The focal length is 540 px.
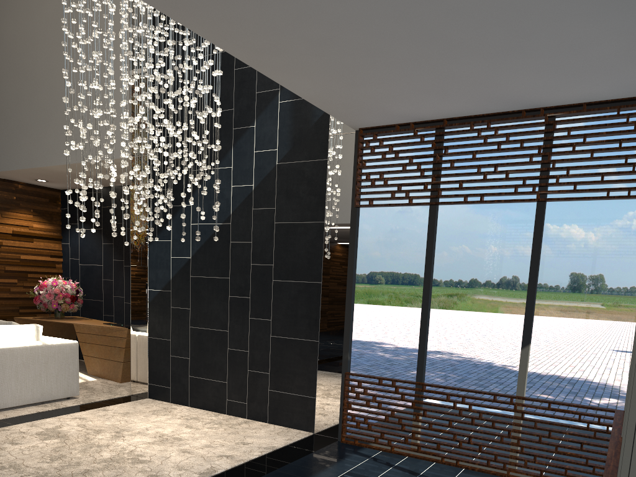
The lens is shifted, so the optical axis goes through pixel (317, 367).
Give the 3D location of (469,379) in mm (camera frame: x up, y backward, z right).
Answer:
(-100, -4450, 1257)

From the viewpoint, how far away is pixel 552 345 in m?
4.10

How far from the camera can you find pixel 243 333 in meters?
5.60

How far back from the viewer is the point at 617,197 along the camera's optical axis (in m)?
3.69

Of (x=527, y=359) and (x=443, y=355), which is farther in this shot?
(x=443, y=355)

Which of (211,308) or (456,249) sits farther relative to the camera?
(211,308)

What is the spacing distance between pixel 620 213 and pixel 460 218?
1134 mm

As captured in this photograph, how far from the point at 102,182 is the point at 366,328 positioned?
5.36 m

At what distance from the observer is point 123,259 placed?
27.1 feet

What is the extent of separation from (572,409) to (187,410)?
12.7ft

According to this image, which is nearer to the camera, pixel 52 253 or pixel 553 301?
pixel 553 301

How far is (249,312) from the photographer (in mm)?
5532

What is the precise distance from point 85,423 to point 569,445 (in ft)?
14.3

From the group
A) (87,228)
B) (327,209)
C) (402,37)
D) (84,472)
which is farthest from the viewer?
(87,228)

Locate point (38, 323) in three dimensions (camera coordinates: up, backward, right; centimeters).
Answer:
(69, -843, -441)

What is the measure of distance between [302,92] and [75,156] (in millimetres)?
4110

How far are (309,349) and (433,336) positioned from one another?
1249mm

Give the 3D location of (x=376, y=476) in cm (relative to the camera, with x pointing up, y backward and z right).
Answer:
(-85, -418, 45)

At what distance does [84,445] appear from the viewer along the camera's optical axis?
4569 mm

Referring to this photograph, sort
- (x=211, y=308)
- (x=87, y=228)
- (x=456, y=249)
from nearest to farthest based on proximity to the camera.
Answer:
(x=456, y=249) < (x=211, y=308) < (x=87, y=228)

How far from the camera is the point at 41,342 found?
5825 millimetres

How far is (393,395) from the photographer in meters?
4.81

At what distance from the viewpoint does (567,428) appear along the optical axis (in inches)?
162
